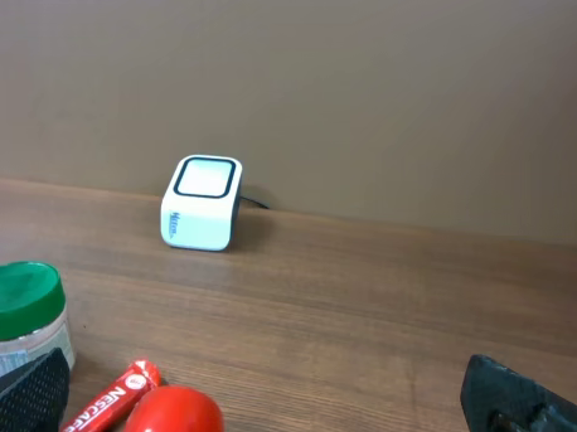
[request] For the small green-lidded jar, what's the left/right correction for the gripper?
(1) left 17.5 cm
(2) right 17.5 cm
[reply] 1
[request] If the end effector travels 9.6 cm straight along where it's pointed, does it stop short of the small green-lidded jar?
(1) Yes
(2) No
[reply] 1
